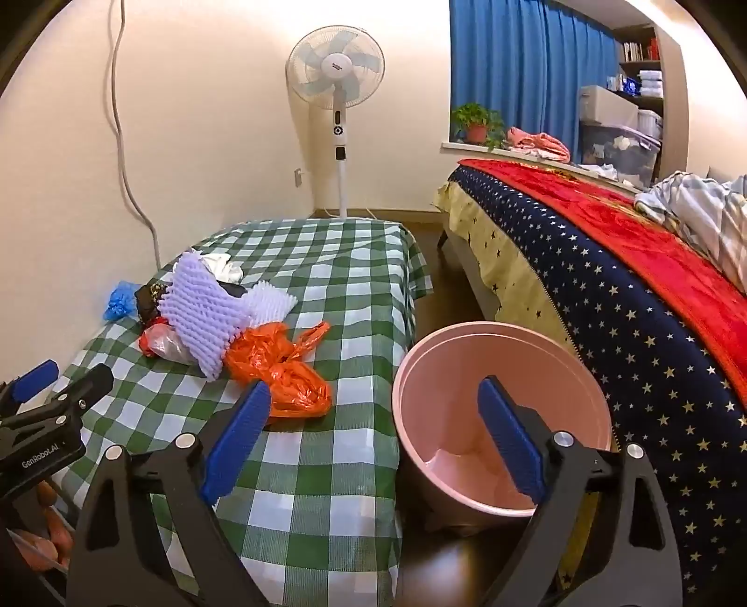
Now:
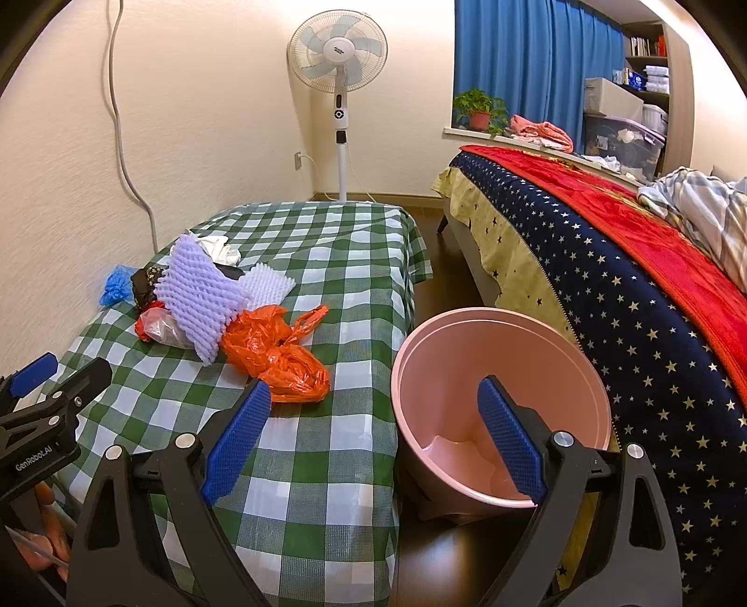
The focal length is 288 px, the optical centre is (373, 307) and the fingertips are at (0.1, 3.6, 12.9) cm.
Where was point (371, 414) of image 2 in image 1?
[372, 428]
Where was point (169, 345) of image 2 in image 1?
[173, 361]
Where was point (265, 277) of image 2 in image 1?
[267, 295]
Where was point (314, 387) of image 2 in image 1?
[317, 403]
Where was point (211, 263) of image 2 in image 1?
[214, 281]
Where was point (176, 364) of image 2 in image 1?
[180, 379]
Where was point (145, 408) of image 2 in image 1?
[150, 422]
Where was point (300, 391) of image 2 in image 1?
[303, 407]
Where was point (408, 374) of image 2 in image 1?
[409, 388]
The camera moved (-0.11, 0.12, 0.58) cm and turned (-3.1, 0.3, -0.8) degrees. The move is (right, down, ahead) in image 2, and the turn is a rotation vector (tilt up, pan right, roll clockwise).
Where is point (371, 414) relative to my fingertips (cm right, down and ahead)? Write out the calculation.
Same point in image 1: (372, 428)
Lens distortion: small
With the camera's turn undone = (372, 428) rotated by (3.1, -0.3, 0.8) degrees = (369, 410)
Disparity in y = 410 - 414 = -4 px, too small to triangulate
Estimated depth ≈ 21.3 cm
Right of the camera ≈ -0.2 cm
Down from the camera ≈ 8.4 cm
Offset = (right, down, depth) - fingertips = (-0.2, 8.4, 21.3) - (0.1, 3.6, 12.9) = (-0.3, 4.8, 8.4) cm
Would the fingertips close on that exact spot? no
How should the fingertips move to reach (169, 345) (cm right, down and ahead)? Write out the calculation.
Same point in image 1: (173, 361)
Lens distortion: too large to triangulate
Estimated depth ≈ 25.7 cm
Right of the camera ≈ -22.5 cm
Down from the camera ≈ 4.2 cm
Offset = (right, down, depth) - fingertips = (-22.5, 4.2, 25.7) - (0.1, 3.6, 12.9) = (-22.6, 0.6, 12.8) cm
Would the fingertips close on that exact spot? no
